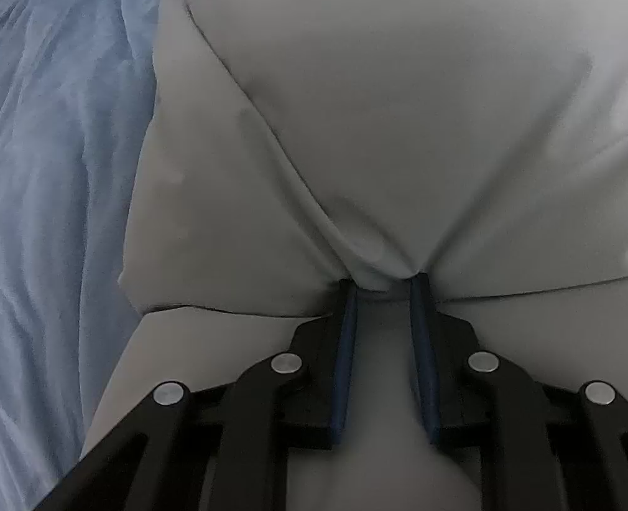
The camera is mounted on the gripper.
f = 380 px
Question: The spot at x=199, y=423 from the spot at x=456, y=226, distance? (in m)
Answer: The distance of the spot at x=199, y=423 from the spot at x=456, y=226 is about 0.077 meters.

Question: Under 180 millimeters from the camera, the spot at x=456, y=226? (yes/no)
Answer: Yes

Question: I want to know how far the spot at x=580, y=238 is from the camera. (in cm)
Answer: The estimated depth of the spot at x=580, y=238 from the camera is 9.2 centimeters.

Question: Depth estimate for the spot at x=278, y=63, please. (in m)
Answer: The range from the camera to the spot at x=278, y=63 is 0.085 meters.

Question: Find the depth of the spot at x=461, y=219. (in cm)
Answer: From the viewpoint of this photo, the spot at x=461, y=219 is 9.4 centimeters away.

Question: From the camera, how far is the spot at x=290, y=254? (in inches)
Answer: In this image, the depth of the spot at x=290, y=254 is roughly 4.1 inches.

